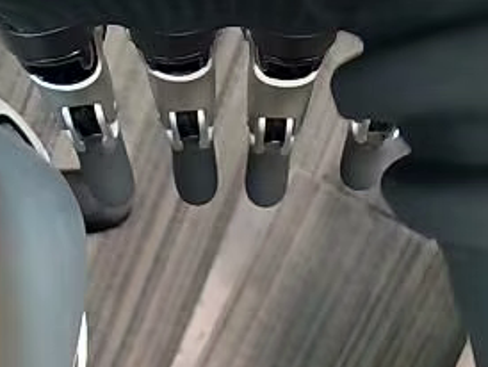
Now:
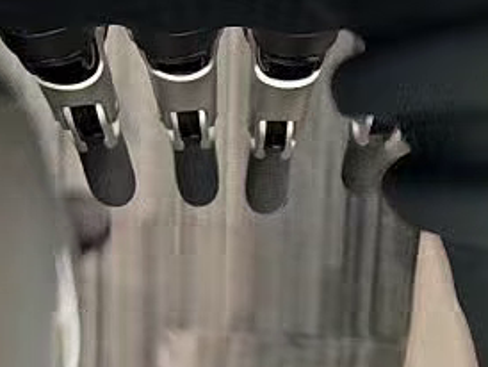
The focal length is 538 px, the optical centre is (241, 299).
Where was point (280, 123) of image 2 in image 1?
on the gripper
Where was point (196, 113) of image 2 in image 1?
on the gripper
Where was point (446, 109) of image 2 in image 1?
on the gripper
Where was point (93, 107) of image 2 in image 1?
on the gripper
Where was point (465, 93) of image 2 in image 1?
on the gripper
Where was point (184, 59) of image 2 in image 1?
on the gripper
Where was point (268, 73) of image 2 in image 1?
on the gripper
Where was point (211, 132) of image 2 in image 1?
on the gripper
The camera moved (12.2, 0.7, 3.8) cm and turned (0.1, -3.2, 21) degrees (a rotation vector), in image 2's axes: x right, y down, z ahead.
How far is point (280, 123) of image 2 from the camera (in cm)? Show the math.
Match in image 1: it moves with the camera, so can't triangulate
Depth by eye ≈ 15.8 cm
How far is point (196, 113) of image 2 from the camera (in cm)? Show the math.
Match in image 1: it moves with the camera, so can't triangulate
Depth by eye ≈ 15.7 cm
